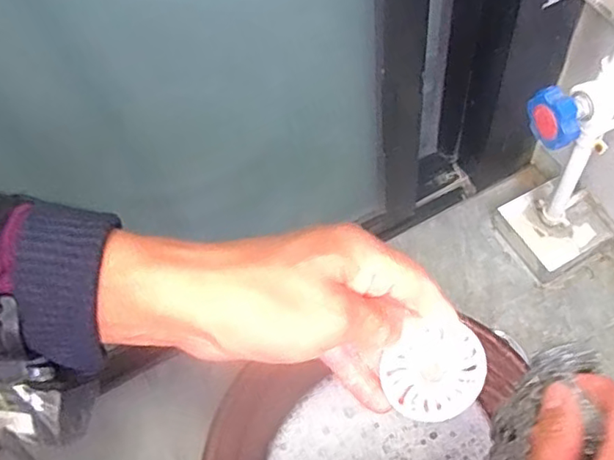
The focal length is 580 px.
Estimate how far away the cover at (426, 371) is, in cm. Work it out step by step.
Endpoints: (378, 371), (487, 371)
Actual size ~ 6.0 cm
Size in pixels = 487 - 378 = 109 px
Depth = focal length * actual size / size in pixels = 580 * 6.0 / 109 = 31.9 cm
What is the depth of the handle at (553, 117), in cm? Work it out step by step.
Endpoints: (553, 85), (553, 150)
Actual size ~ 5.8 cm
Size in pixels = 150 - 85 = 65 px
Depth = focal length * actual size / size in pixels = 580 * 5.8 / 65 = 51.8 cm
